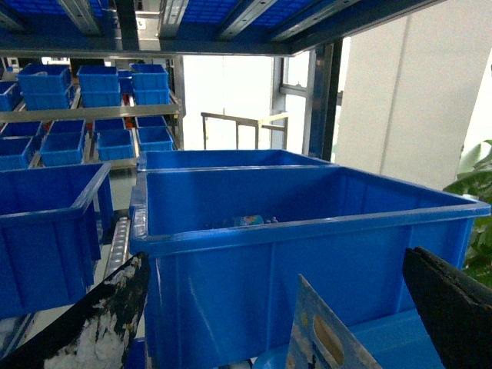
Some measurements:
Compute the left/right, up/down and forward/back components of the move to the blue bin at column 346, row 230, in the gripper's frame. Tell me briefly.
You'd move 98 mm right, 148 mm down and 205 mm forward.
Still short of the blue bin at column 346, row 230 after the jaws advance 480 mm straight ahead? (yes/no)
No
